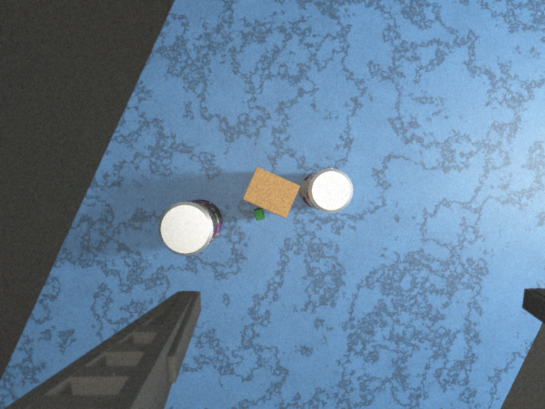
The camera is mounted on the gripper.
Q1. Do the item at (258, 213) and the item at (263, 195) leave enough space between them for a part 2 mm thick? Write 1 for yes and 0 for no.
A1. 1

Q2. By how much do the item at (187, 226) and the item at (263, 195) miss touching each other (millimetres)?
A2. 45 mm

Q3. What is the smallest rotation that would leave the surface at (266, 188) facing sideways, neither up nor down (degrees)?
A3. 90°

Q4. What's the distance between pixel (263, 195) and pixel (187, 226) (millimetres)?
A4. 100 mm

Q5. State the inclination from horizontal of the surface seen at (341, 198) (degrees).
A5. 0°

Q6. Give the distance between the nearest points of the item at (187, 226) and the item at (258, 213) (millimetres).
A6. 49 mm

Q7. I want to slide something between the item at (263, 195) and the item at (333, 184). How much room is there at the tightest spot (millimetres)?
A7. 11 mm

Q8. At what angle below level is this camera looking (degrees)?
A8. 88°

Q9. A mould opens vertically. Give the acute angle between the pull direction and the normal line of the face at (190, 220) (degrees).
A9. 0°

